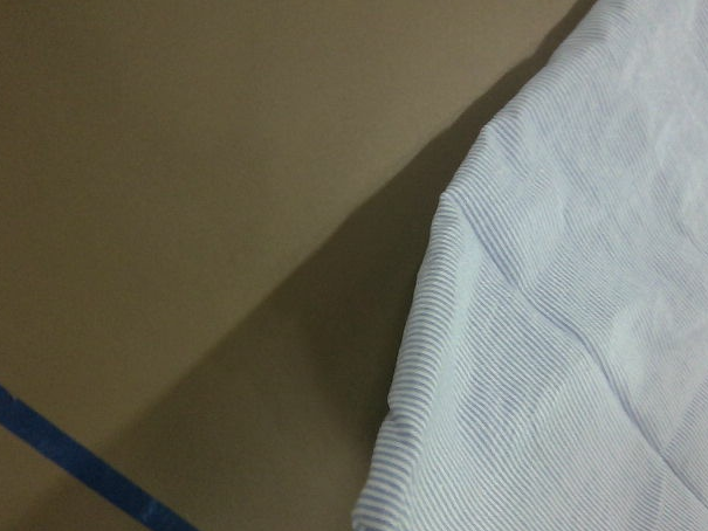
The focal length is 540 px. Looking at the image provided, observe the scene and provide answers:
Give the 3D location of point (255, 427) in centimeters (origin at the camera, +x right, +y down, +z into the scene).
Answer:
(-3.7, 6.1, 20.3)

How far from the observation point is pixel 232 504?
0.199 meters

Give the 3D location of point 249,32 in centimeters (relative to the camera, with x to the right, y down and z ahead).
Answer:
(-3.8, -8.6, 20.1)

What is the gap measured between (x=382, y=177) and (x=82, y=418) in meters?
0.142

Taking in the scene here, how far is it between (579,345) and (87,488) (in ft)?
0.693

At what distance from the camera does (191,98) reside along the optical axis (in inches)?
7.60

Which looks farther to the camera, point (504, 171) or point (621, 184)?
point (621, 184)

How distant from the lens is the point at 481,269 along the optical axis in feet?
0.745

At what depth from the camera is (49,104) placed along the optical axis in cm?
17.4

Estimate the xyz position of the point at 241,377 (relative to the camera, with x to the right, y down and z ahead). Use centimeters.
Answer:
(-4.2, 4.2, 20.1)

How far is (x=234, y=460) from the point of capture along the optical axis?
200 mm

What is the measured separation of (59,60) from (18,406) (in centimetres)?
11.2

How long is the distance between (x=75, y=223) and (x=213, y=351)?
63 millimetres

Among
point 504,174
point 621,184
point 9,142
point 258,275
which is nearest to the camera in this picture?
point 9,142

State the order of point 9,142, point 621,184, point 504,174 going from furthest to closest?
point 621,184 > point 504,174 > point 9,142

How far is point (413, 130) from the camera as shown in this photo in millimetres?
231

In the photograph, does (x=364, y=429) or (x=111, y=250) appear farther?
(x=364, y=429)

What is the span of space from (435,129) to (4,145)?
16.1cm

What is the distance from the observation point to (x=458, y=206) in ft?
0.718

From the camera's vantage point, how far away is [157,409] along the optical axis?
0.189 metres

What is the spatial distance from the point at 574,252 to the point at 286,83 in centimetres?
15.1

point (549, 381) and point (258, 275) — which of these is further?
point (549, 381)

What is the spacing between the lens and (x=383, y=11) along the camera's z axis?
0.224 metres
